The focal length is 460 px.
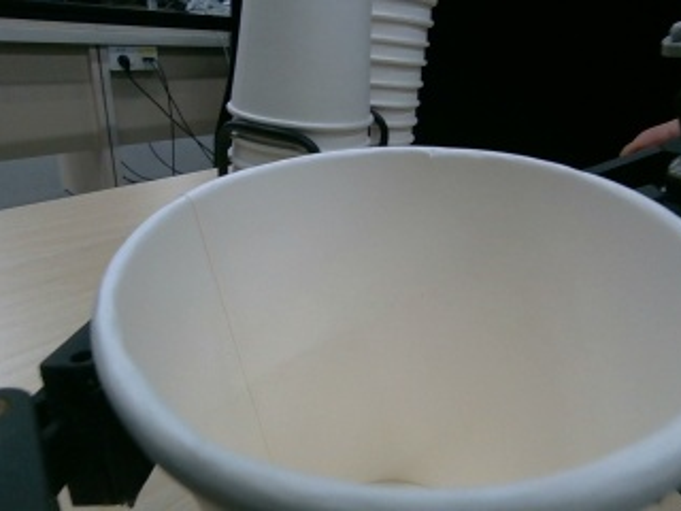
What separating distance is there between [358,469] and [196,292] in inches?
3.76

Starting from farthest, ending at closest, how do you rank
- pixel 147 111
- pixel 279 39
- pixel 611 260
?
pixel 147 111
pixel 279 39
pixel 611 260

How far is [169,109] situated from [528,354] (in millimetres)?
1824

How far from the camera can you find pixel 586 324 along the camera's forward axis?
95 mm

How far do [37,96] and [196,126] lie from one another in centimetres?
53.8

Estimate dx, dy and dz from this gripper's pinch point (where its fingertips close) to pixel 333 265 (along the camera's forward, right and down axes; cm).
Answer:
(1.4, -1.3, -0.5)

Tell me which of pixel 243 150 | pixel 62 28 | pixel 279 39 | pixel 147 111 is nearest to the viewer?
pixel 279 39

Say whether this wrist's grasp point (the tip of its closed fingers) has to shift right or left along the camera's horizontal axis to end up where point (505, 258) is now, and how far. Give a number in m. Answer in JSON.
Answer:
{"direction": "right", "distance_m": 0.031}

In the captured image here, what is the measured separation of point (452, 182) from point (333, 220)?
1.28 inches

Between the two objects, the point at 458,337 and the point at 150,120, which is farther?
the point at 150,120

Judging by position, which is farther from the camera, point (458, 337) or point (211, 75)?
point (211, 75)

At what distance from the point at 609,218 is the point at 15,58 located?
1698mm

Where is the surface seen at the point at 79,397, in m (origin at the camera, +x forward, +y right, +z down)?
(0.069, -0.039, 0.021)

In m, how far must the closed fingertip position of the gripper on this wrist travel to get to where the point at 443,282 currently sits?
0.025

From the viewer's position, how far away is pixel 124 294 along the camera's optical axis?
0.073 metres

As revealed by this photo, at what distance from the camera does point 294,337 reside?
12.7 cm

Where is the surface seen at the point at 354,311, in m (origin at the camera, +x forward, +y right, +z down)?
(0.136, 0.004, 0.017)

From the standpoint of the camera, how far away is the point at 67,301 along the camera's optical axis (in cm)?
31.3

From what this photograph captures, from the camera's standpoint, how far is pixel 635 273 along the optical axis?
0.274 ft

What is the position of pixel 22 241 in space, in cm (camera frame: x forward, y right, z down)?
(38.0, -26.2, -1.1)

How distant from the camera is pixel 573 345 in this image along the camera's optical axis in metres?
0.098

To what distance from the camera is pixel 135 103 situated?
1.631m

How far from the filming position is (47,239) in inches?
15.27

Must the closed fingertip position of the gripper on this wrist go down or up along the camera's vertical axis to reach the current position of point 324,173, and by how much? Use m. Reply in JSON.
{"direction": "up", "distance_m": 0.029}

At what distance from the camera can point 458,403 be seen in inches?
5.39

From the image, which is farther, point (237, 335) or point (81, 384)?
point (237, 335)

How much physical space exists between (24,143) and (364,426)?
66.42 inches
